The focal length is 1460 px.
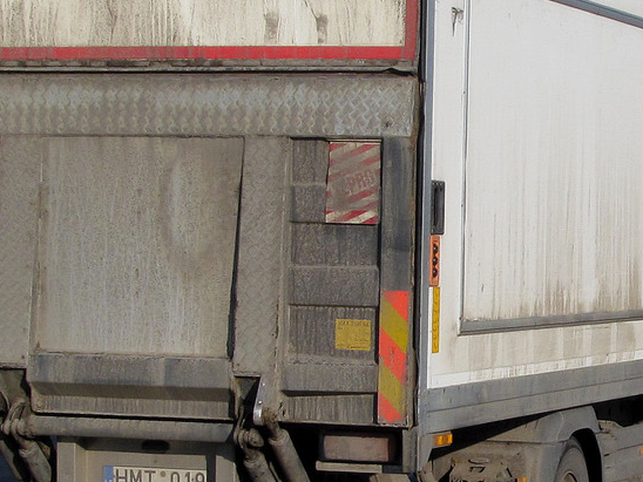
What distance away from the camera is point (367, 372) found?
227 inches

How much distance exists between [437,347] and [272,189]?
924 millimetres

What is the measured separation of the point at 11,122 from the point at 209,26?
98 cm

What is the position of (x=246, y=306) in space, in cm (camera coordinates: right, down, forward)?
(-30, 27, 592)

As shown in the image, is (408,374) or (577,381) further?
(577,381)

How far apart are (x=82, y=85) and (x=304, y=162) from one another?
3.59 feet

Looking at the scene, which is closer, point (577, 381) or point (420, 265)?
point (420, 265)

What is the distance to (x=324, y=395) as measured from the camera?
19.2ft

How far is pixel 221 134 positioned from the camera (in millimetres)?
6076

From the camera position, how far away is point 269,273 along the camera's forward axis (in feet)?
19.4

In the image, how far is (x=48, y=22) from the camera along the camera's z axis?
6404 millimetres

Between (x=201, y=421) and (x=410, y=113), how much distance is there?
1533 mm

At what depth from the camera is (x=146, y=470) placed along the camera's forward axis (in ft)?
20.4

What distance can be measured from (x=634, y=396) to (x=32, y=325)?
3564 millimetres

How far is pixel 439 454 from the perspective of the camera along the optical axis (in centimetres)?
643

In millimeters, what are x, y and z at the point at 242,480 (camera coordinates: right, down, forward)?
(-328, 992, 6103)

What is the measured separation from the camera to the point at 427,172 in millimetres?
5758

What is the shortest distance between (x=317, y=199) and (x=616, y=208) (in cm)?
216

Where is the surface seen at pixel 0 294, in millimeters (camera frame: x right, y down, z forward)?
(-1366, 229, 6245)

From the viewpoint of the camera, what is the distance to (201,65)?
6.16 m
